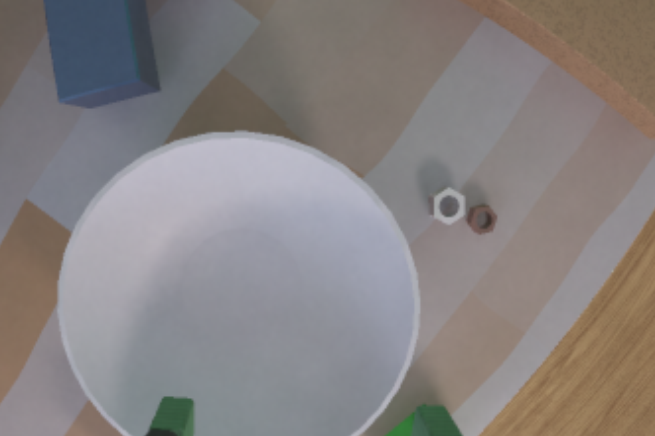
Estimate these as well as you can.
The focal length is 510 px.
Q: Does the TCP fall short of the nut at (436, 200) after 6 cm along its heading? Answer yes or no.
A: Yes.
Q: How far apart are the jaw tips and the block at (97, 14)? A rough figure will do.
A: ~21 cm.
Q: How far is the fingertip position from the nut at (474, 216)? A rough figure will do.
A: ~18 cm.
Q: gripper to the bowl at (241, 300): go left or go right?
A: Left.
